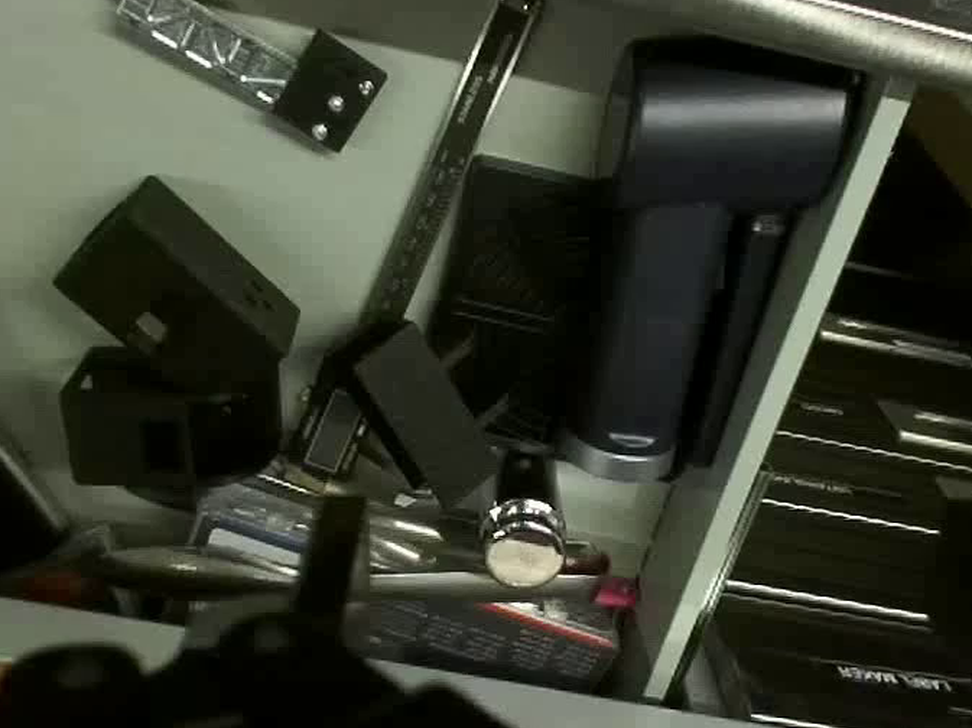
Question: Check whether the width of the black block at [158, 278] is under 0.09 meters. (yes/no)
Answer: yes

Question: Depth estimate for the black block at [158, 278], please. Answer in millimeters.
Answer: approx. 396 millimeters

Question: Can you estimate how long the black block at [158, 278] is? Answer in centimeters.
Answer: approx. 8.3 centimeters

